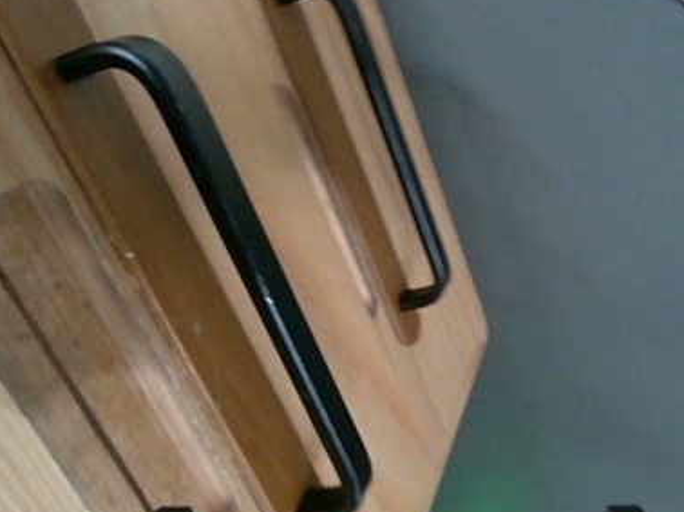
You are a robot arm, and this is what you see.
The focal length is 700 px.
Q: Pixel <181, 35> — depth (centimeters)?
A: 25.5cm or so.
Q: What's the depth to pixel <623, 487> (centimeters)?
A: The camera is 53.3cm from pixel <623, 487>.
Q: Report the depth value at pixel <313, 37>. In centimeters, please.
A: 34.4cm, roughly.
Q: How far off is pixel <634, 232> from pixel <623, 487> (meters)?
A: That's roughly 0.227m.
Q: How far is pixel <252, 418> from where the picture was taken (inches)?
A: The depth is 9.3in.
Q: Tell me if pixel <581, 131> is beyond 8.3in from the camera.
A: yep
